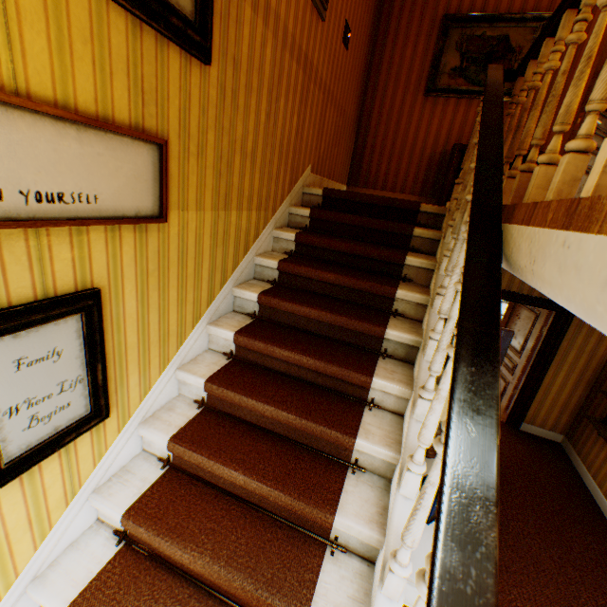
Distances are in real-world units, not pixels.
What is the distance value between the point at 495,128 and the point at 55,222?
2.52 metres

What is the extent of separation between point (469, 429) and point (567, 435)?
6261 millimetres

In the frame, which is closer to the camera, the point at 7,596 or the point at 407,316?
the point at 7,596

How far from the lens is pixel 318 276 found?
2.67 meters

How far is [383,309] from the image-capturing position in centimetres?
258

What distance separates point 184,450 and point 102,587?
69 cm

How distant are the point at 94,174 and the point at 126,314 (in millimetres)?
720

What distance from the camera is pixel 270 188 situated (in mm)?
2838

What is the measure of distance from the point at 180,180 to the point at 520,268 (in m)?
1.76

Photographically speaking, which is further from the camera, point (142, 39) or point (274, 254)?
point (274, 254)

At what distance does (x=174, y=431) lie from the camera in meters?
1.95

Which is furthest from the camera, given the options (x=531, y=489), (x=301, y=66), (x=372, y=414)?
(x=531, y=489)

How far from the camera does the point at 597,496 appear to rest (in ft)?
14.0

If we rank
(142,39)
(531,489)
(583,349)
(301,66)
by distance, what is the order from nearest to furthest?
(142,39) → (301,66) → (531,489) → (583,349)

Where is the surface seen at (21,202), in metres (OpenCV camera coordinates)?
(-1.00, -0.36, 1.08)

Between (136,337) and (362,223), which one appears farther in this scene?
(362,223)

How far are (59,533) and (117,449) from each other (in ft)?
1.44

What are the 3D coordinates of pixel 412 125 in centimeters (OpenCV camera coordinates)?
(174, -285, 487)

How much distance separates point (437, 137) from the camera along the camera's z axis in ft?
15.7

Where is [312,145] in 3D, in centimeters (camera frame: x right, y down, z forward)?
(10, -183, 352)

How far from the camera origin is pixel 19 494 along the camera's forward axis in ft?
4.46

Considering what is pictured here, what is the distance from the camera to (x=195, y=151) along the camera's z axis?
184 centimetres

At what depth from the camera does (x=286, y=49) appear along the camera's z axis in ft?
8.20
